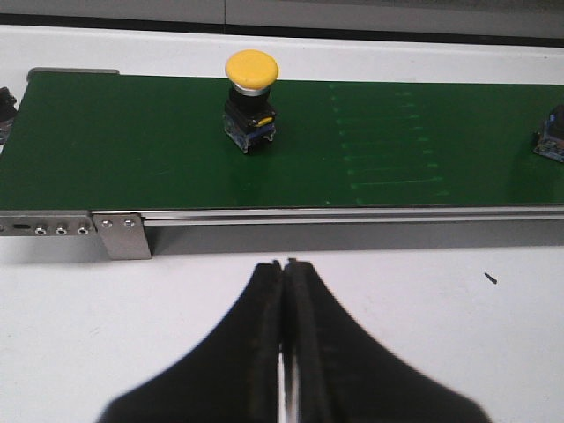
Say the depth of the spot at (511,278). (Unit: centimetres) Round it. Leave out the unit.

39

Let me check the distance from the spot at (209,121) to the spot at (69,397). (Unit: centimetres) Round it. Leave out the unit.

23

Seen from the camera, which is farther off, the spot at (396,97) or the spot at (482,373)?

spot at (396,97)

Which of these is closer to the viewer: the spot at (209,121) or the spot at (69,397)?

spot at (69,397)

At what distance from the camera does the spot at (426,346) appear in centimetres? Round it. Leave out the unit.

35

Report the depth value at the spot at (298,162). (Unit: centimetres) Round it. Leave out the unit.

36

